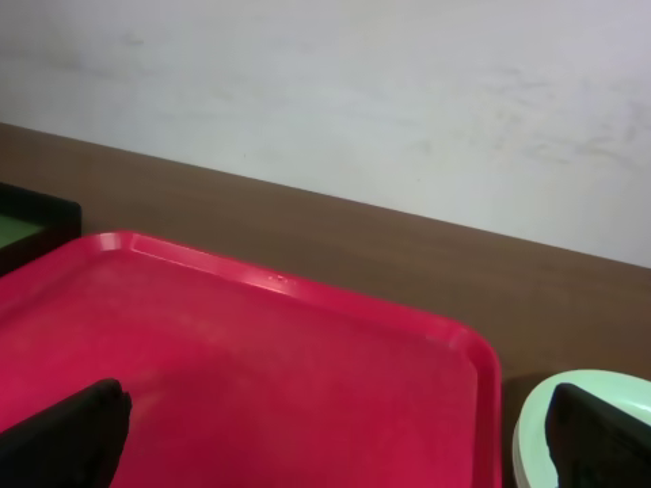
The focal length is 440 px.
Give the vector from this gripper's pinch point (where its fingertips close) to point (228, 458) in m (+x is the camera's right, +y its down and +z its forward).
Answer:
(-0.060, 0.095, 0.170)

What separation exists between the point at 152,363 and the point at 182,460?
88mm

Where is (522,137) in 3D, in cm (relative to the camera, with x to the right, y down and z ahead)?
(24.5, -13.2, 53.8)

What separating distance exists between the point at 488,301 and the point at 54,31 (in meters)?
0.753

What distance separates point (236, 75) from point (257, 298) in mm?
366

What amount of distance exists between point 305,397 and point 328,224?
0.966 ft

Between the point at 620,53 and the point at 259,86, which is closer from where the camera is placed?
the point at 620,53

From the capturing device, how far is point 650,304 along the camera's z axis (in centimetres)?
47.7

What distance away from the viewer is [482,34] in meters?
0.504

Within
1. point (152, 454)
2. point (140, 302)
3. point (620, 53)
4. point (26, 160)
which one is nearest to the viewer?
point (152, 454)

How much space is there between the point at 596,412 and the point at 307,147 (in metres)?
0.591

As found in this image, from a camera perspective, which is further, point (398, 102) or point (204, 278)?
point (398, 102)

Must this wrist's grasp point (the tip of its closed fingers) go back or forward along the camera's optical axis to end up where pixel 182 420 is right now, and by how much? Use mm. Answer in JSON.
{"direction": "forward", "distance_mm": 191}

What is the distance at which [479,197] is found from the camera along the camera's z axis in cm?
58.8

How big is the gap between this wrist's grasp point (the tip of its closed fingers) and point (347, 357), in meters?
0.265

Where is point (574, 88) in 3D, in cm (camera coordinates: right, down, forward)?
(28.7, -17.9, 49.6)

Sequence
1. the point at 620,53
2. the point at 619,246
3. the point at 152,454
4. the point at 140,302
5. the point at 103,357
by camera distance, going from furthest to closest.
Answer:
the point at 619,246, the point at 620,53, the point at 140,302, the point at 103,357, the point at 152,454

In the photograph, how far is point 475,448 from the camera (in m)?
0.289

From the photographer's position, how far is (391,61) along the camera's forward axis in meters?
0.550

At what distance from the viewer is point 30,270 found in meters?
0.383

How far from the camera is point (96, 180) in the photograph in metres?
0.622

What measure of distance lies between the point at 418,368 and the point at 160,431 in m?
0.193

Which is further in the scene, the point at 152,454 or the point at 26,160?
the point at 26,160

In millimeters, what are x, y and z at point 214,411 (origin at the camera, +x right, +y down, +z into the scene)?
(-74, 112, 296)

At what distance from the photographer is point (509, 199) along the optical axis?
0.577 m

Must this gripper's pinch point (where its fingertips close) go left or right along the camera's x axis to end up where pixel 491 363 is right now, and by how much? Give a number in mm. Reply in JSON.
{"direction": "right", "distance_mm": 129}

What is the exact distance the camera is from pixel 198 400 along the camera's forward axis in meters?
0.302
